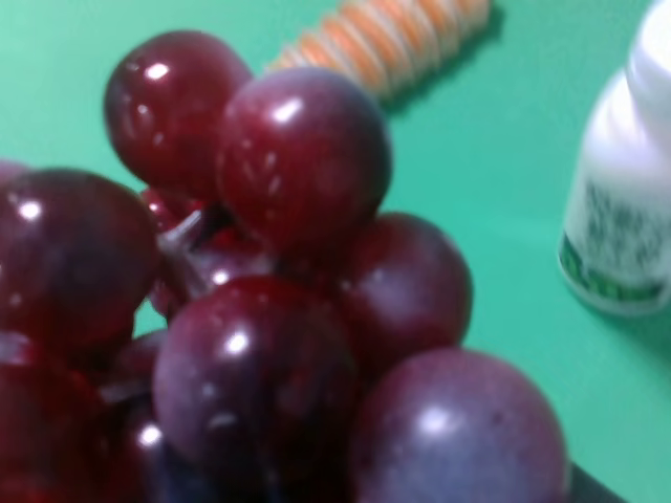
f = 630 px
Check if the bottle located at 624,199 is closer to camera than the surface at 47,50.
Yes.
Check if the surface at 424,163 is closer to camera than the surface at 564,296.
No.
What is the true 3D distance from the bottle located at 624,199 to the surface at 47,50? Tell me briefly.
15.5 inches
Give me the range from the camera to the surface at 637,205. Answer in a sentence.
Its depth is about 7.9 inches.
Which of the surface at 401,183 or the surface at 96,125 is the shorter distance from the camera? Answer in a sentence.
The surface at 401,183 is closer to the camera.
Give me the direct distance from the surface at 63,138 to the surface at 637,205. Answer in a sentence.
My estimate is 13.2 inches.
